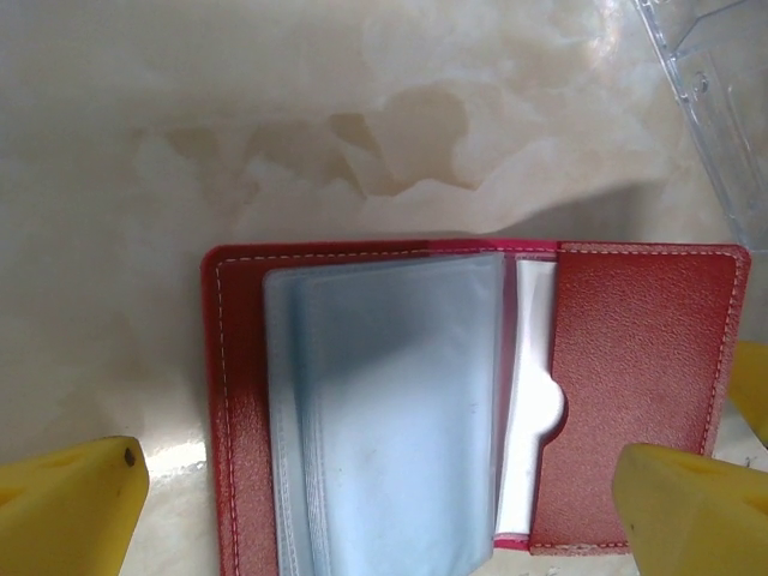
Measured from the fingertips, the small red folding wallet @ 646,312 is 96 millimeters away.
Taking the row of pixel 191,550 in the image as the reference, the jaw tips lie above it.
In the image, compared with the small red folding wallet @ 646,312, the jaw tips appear lower.
